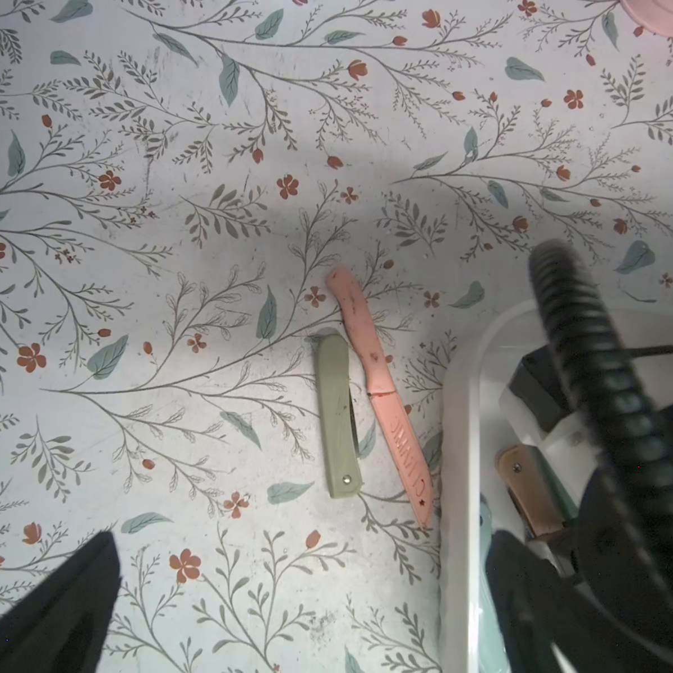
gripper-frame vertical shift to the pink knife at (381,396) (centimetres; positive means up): -6.2
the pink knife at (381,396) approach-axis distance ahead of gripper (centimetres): 14.8
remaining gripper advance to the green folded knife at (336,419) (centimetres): 13.6
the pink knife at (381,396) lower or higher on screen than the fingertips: higher
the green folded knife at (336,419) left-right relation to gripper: right
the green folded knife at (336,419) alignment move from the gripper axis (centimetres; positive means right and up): [2.3, -7.0]
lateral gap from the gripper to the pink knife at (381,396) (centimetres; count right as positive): 5.4
